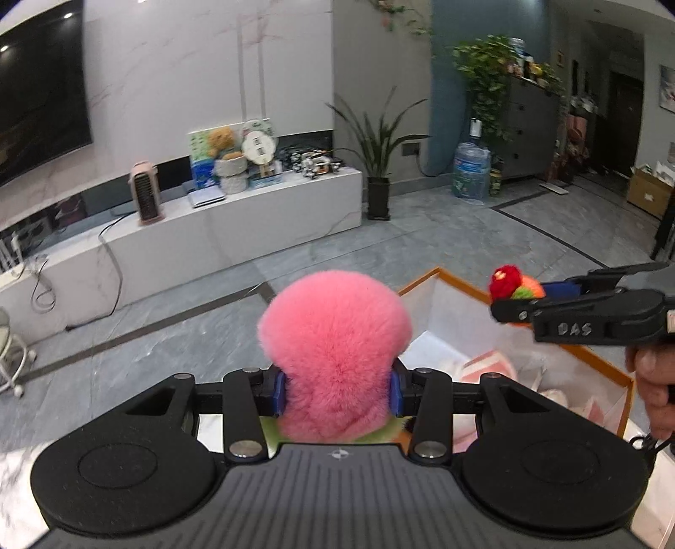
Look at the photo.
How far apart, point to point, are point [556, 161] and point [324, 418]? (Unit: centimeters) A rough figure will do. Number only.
374

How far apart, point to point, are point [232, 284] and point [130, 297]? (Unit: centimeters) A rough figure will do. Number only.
46

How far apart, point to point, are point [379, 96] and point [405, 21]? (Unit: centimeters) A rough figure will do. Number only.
56

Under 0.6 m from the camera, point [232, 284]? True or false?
False

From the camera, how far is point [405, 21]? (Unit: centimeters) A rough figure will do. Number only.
138

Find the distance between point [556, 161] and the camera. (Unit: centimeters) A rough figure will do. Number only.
266

